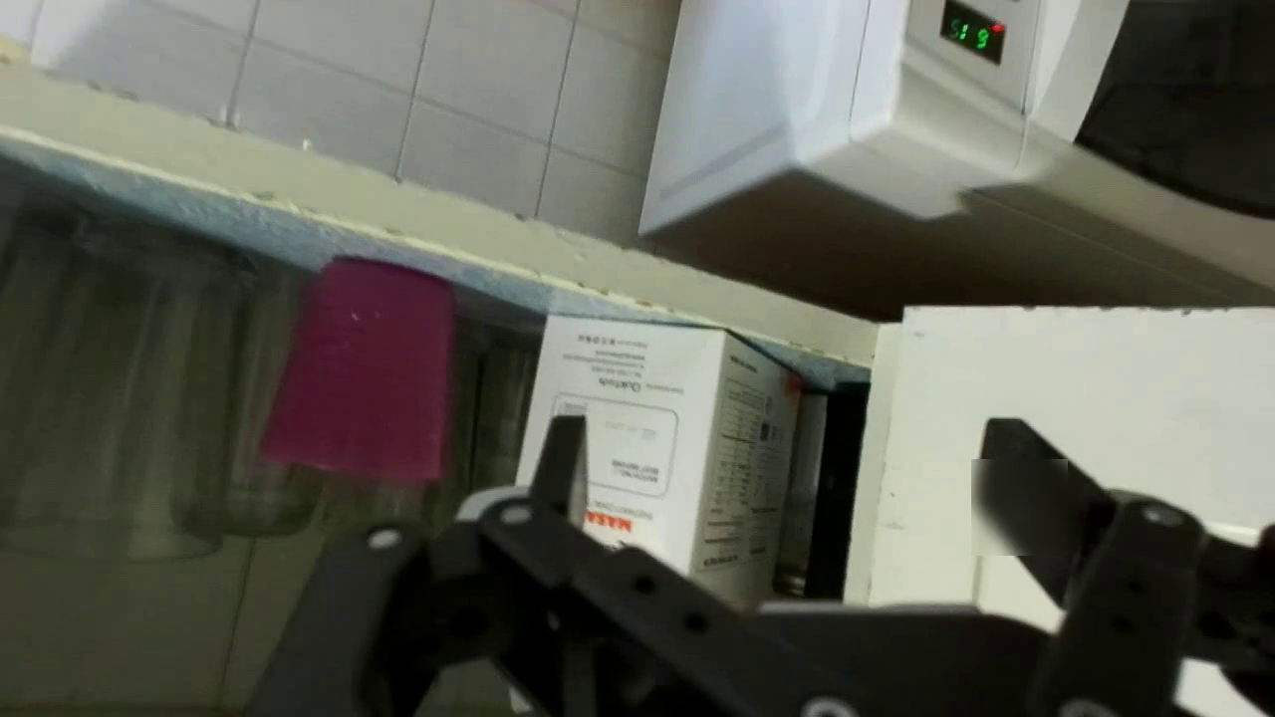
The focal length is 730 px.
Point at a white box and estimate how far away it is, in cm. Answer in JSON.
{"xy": [628, 417], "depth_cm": 33.0}
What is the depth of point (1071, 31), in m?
0.344
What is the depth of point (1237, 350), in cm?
23.4
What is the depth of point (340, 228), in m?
0.253
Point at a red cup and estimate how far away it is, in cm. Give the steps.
Pixel: (365, 367)
Endpoints: (289, 353), (451, 387)
Span in the image = √((451 - 289)² + (387 - 353)²) = 166 px
Actual span ≈ 6.5 cm
Depth = focal length × actual span / span in the image = 730 × 6.5 / 166 = 28.6 cm
